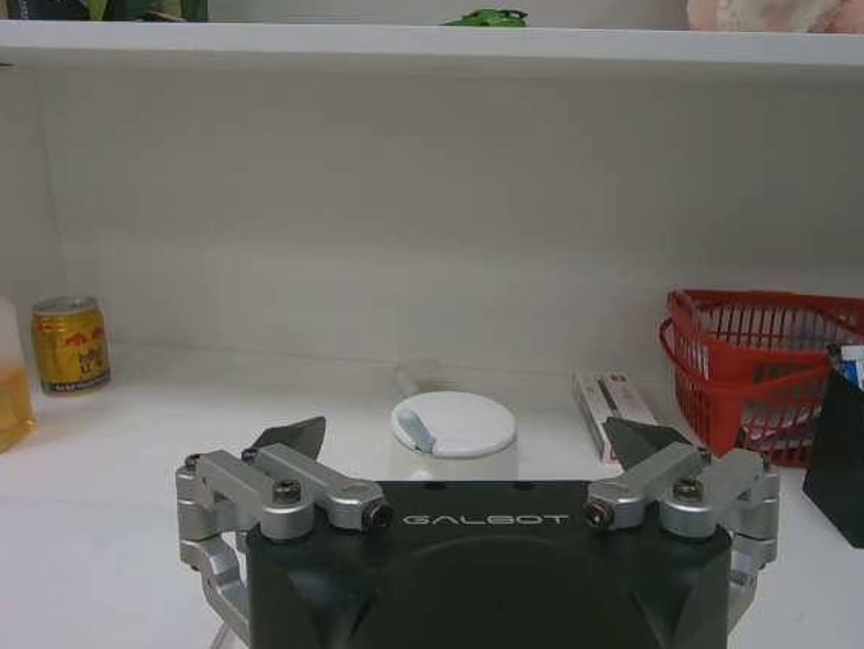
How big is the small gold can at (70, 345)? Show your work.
Physical size: about 10.1 cm
Opposite edges: (63, 296), (77, 393)
Apparent size = sqrt((77 - 63)^2 + (393 - 296)^2) = 98 px
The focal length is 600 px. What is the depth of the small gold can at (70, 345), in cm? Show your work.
Depth = focal length * physical size / apparent size = 600 * 10.1 / 98 = 61.8 cm
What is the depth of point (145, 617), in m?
0.339
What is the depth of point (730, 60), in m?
0.381
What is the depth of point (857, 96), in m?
0.593
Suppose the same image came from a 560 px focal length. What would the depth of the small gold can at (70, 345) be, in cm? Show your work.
Depth = focal length * physical size / apparent size = 560 * 10.1 / 98 = 57.7 cm
